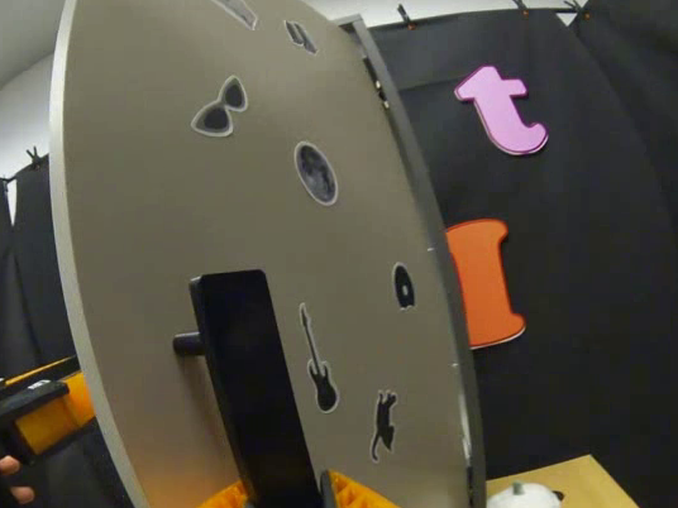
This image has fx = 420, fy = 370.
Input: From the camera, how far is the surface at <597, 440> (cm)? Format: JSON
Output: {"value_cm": 65.4}
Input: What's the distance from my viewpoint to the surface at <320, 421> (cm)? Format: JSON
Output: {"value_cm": 17.1}
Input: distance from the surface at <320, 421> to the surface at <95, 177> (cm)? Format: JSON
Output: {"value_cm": 15.0}
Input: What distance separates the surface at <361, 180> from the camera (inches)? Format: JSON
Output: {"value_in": 11.4}
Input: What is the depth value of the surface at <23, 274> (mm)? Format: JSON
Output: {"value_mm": 797}
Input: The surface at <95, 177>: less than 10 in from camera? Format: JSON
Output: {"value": true}
